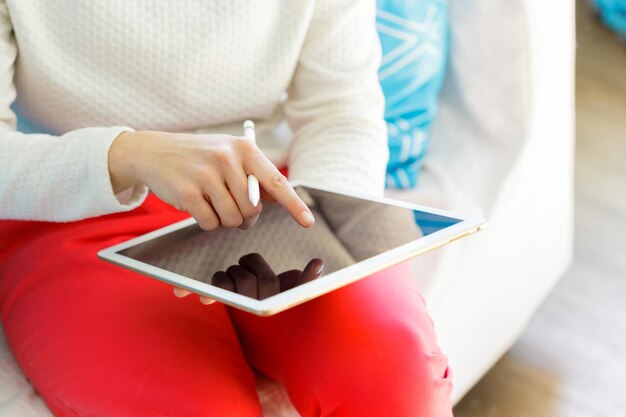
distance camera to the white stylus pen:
103.1 cm
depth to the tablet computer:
105.9 cm
